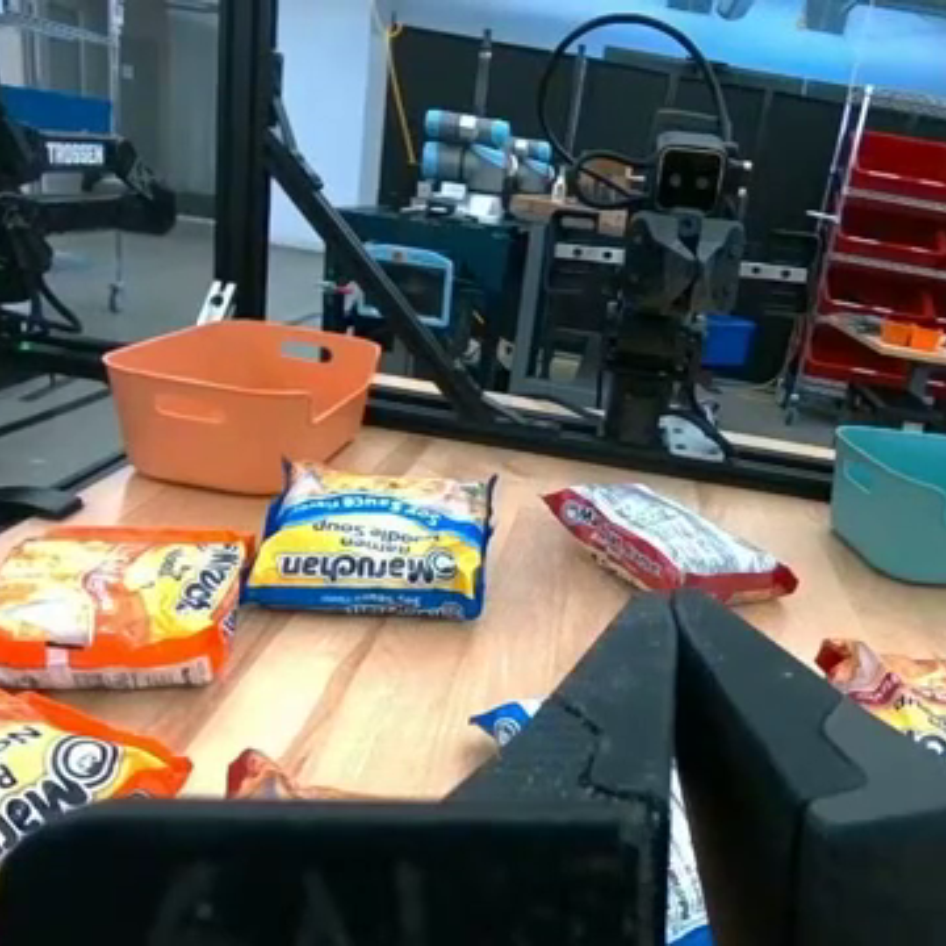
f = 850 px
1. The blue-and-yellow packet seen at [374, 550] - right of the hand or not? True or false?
false
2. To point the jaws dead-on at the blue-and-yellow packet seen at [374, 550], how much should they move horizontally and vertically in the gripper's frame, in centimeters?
Move the gripper 12.0 cm to the left and 13.9 cm down.
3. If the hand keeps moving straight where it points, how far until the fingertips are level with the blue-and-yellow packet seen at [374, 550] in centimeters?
Looks like 31.2 cm.
